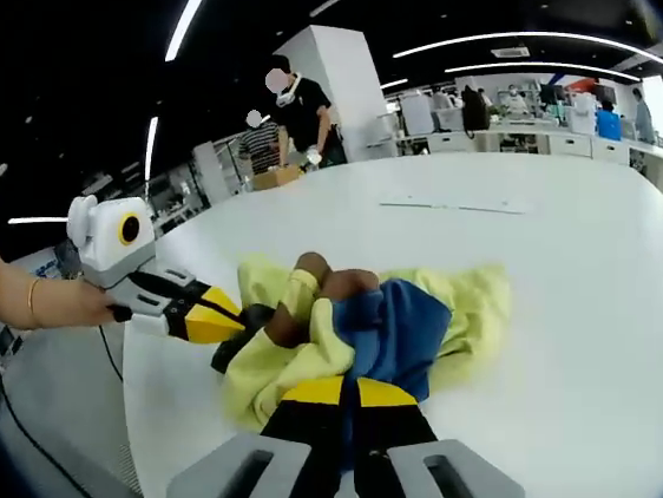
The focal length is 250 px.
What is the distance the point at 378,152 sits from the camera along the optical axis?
9.599 ft

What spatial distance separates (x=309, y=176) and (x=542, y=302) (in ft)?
4.009

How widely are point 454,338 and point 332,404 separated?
11.0cm

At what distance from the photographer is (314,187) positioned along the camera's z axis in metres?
0.931

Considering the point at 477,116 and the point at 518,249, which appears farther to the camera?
the point at 477,116

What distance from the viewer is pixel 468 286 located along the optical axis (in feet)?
0.620

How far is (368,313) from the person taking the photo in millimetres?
140

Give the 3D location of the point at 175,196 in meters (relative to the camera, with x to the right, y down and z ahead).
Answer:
(-3.642, -1.252, 4.928)

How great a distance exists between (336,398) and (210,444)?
0.475 feet

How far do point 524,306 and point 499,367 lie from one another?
7.3 centimetres

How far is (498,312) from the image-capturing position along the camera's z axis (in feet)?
0.514

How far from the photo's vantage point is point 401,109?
2207 millimetres

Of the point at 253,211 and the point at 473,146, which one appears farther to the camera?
the point at 473,146

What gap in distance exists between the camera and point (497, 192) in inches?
15.58

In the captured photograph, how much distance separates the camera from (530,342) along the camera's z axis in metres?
0.131

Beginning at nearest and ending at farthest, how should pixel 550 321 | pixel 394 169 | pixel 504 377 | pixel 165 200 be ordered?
pixel 504 377, pixel 550 321, pixel 394 169, pixel 165 200

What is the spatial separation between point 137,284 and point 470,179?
2.053 ft

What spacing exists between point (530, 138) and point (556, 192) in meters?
4.525

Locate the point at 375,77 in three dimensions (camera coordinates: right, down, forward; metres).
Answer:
(0.607, -2.539, 3.016)

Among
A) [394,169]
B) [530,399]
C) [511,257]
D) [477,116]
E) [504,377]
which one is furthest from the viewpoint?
[477,116]

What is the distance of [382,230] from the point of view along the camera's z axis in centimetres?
38.9

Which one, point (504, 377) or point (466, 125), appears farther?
point (466, 125)

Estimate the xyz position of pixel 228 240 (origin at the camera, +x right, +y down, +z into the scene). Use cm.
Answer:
(-27.8, -2.6, 63.5)
